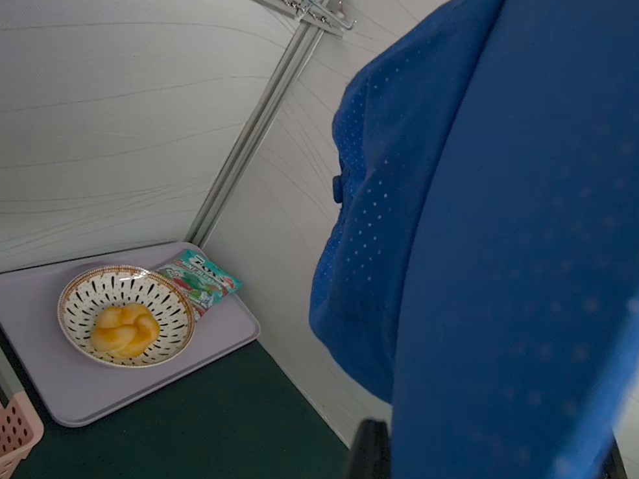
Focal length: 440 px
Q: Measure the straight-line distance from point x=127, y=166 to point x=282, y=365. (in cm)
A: 46.8 centimeters
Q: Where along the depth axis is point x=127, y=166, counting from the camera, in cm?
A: 77.4 centimeters
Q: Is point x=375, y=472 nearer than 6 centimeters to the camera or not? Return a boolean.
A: False
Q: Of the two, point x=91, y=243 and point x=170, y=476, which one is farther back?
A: Point x=91, y=243
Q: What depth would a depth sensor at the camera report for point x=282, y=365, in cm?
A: 96.4 centimeters
